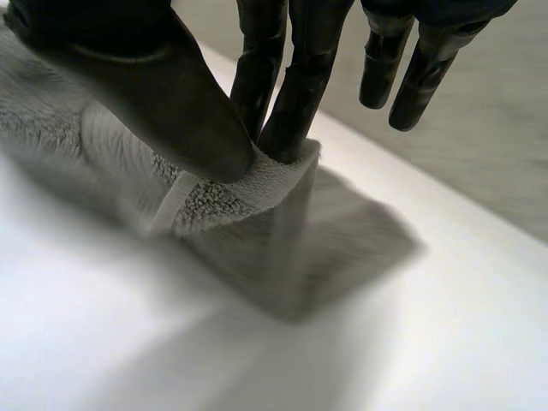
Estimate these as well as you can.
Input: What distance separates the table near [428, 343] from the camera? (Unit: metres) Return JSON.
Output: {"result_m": 0.289}
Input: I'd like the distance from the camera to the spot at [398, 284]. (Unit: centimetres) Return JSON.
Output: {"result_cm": 33.9}
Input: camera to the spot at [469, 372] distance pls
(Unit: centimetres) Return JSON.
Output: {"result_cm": 28.0}
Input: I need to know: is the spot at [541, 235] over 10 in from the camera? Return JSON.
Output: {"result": true}
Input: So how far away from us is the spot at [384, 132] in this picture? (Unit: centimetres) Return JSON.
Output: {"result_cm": 67.3}
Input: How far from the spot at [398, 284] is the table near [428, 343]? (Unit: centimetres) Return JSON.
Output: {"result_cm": 6.4}
